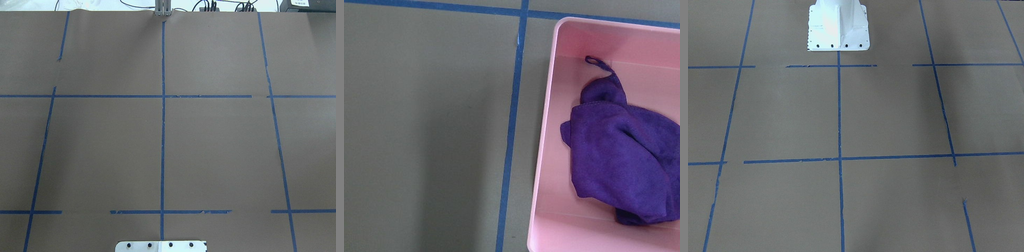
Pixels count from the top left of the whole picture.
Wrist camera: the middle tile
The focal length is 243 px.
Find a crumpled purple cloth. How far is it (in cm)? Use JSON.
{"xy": [622, 163], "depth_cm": 30.8}
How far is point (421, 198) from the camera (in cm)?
36.0
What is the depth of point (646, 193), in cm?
31.1
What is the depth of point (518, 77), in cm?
34.7
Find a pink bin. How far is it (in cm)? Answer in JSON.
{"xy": [546, 158], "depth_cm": 34.8}
